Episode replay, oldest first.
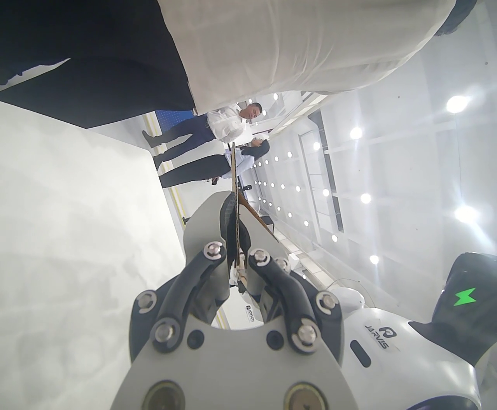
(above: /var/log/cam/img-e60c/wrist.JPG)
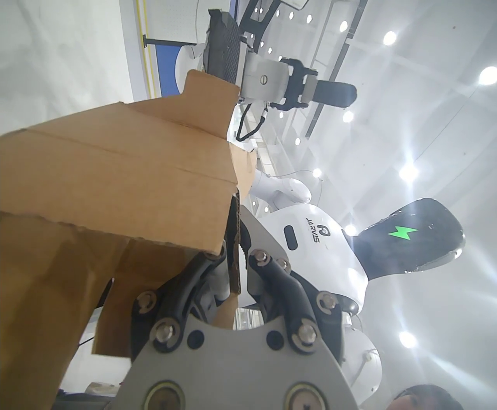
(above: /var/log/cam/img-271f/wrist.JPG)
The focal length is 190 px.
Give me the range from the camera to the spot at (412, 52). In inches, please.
121.1 in

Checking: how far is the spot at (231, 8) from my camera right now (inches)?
81.3 in

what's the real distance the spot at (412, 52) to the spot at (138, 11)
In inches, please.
168.9 in

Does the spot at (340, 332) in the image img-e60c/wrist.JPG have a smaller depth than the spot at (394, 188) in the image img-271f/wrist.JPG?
yes

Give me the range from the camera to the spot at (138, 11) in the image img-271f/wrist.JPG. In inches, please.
73.7 in

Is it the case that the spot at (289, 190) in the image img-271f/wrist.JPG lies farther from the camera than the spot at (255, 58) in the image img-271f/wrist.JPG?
yes

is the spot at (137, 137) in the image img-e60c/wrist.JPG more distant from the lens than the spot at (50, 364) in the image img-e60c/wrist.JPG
yes

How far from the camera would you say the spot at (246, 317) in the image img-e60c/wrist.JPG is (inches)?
133.5 in

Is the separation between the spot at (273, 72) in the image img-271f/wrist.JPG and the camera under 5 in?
no

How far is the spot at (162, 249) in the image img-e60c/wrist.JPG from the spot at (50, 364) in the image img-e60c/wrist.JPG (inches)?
16.7 in

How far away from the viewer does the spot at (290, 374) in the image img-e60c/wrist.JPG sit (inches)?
1.9 in

